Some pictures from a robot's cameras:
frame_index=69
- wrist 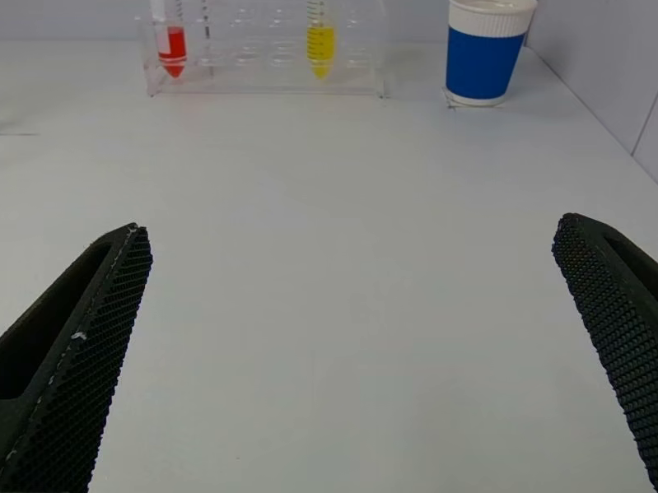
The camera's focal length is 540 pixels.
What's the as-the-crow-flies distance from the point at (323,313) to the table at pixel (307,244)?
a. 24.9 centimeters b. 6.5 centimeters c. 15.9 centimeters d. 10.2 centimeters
b
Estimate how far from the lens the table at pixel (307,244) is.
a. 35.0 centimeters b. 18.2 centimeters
a
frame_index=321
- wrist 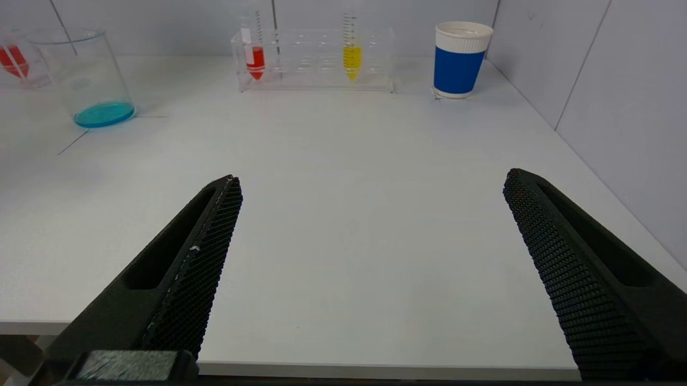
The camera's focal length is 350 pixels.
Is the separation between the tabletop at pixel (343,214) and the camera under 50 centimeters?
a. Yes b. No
a
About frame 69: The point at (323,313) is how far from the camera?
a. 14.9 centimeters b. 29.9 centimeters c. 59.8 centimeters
b
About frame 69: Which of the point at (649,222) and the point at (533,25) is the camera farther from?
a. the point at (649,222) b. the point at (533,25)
b
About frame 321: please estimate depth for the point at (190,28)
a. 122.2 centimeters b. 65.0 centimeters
b
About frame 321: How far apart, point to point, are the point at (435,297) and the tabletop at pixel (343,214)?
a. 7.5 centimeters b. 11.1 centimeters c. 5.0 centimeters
b
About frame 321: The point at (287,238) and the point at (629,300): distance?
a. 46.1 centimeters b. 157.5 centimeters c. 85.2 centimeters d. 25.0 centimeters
d
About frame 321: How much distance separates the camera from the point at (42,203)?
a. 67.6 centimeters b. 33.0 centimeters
b
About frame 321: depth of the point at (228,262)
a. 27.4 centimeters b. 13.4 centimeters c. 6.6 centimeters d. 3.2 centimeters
a
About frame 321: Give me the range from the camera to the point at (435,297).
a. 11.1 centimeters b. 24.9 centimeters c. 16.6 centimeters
b
